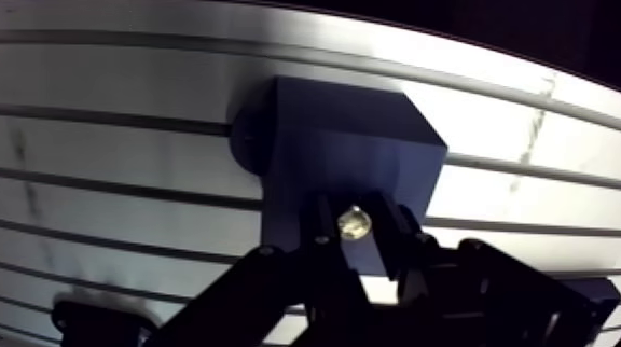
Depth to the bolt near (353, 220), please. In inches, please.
6.9 in.
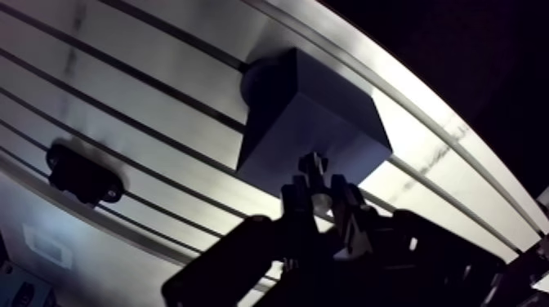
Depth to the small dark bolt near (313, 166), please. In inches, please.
7.3 in.
